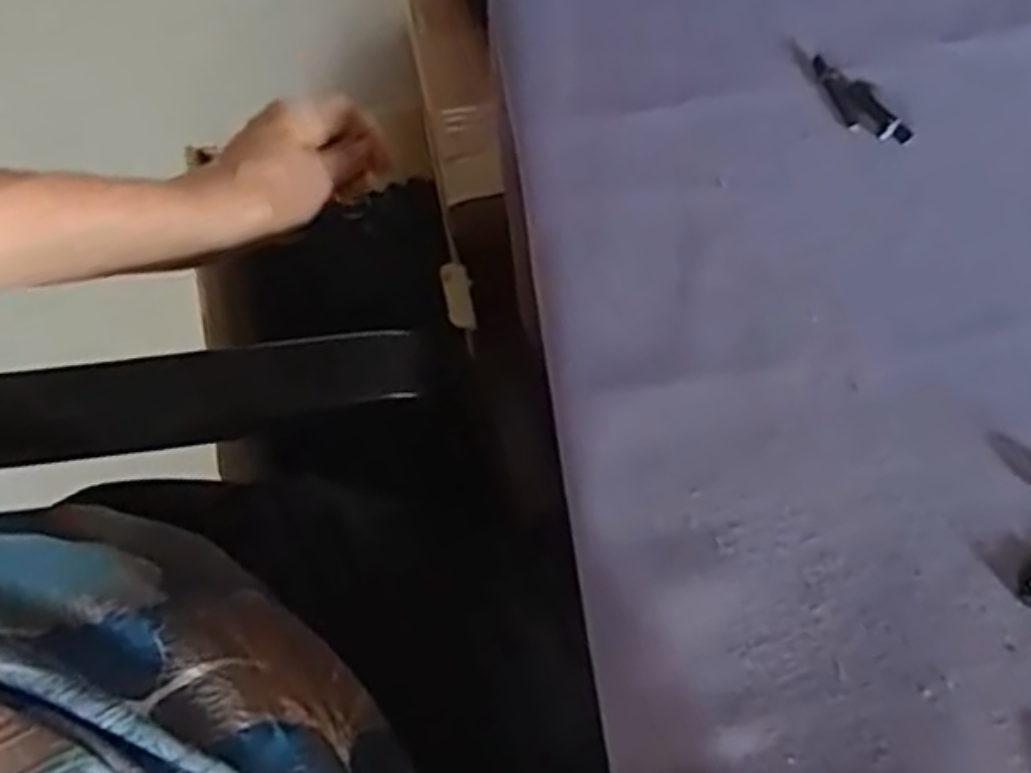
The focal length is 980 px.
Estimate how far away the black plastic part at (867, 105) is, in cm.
39.7
